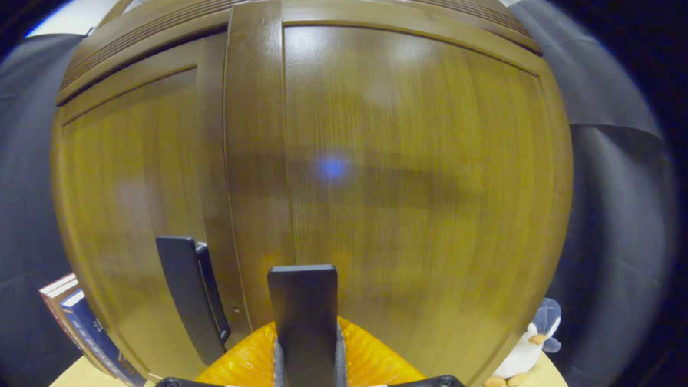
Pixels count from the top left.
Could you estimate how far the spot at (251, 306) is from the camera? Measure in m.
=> Approx. 0.161m
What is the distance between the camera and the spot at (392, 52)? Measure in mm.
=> Approx. 146mm
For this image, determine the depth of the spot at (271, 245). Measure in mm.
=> Approx. 155mm
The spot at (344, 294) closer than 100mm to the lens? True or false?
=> False
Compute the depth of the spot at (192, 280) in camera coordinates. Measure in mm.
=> Approx. 129mm
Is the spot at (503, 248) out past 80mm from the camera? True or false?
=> True
